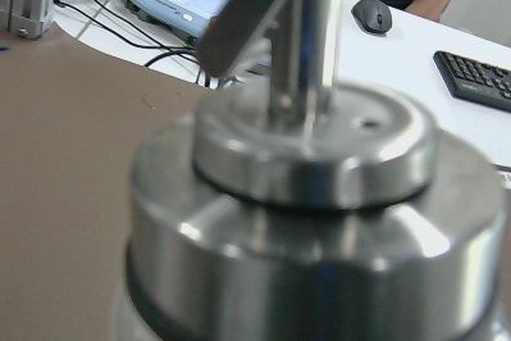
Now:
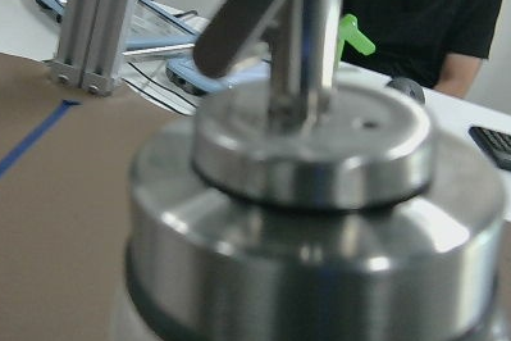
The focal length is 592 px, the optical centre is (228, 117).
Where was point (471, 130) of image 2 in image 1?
[436, 55]
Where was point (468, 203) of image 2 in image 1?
moved
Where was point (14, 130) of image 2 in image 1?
out of view
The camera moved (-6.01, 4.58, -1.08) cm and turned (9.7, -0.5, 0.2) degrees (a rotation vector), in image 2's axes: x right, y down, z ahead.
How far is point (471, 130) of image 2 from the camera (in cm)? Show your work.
Same point in image 1: (436, 55)
Lens distortion: small
Without the rotation = (436, 55) rotated by (-9.7, 0.5, -0.2) degrees = (441, 155)
Parallax in x = 441 - 471 = -30 px
Pixels from centre = 441 - 228 = 213 px
Depth = (focal length · move right - pixels from centre · move ahead) / parallax = (592 · (-6.01) - 213 · (-1.08)) / (-30) = (-3557.92 - (-230.04)) / (-30) = -3327.88 / (-30) = 110.9 cm
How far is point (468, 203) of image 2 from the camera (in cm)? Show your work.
Same point in image 1: it moved, so can't triangulate
Depth ≈ 20.1 cm
